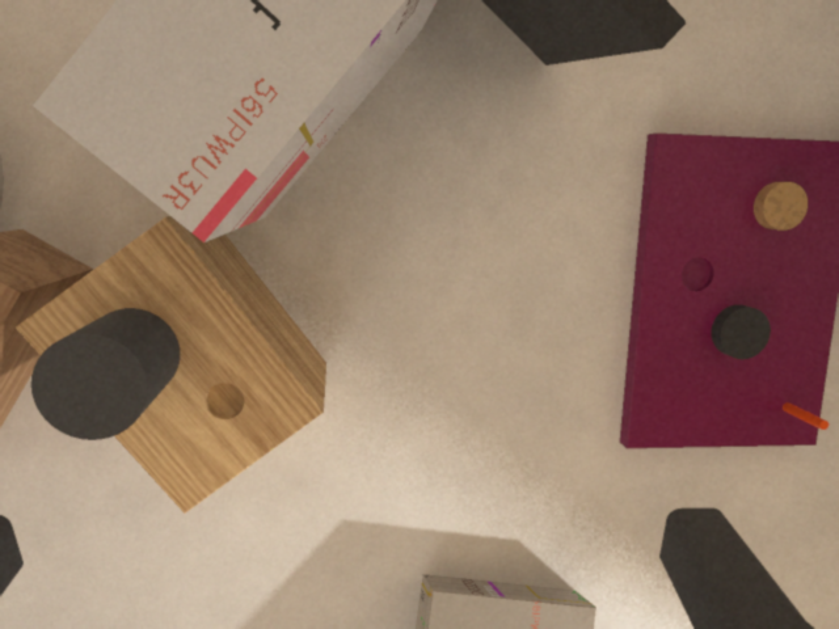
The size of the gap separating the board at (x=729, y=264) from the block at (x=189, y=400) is 14 cm.
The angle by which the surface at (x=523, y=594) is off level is 75°.
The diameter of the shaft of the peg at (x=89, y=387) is 3 cm.
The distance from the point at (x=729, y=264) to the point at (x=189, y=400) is 23 cm.
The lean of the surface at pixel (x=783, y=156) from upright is 90°.
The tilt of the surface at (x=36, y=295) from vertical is 0°.
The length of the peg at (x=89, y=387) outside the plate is 4 cm.
